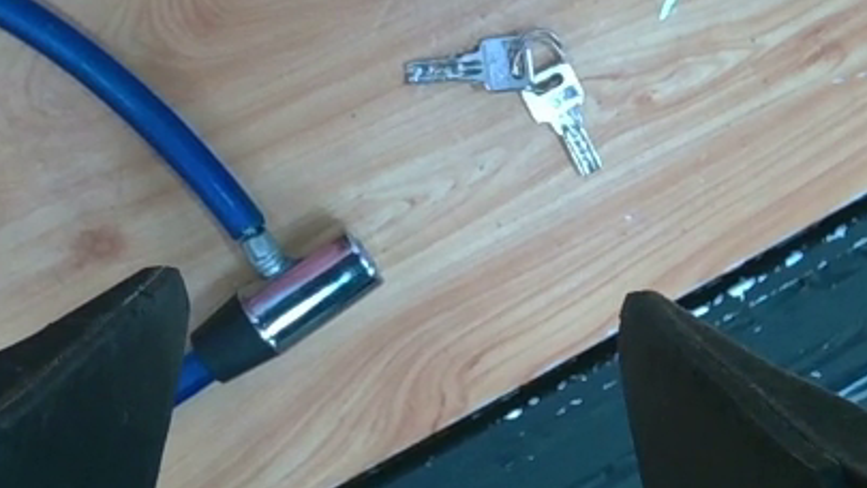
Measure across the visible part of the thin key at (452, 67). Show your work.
Physical size ≈ 3.6 cm
Opposite edges: (404, 72), (515, 62)
Apparent size = √((515 − 404)² + (72 − 62)²) = 111 px
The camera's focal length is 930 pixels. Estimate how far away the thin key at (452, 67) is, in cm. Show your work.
Distance from the camera = focal length × physical size / apparent size = 930 × 3.6 / 111 = 30.2 cm
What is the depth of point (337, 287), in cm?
28.3
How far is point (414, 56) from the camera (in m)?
0.296
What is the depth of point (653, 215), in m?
0.328
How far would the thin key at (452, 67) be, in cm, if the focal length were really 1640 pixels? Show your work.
Distance from the camera = focal length × physical size / apparent size = 1640 × 3.6 / 111 = 53.2 cm
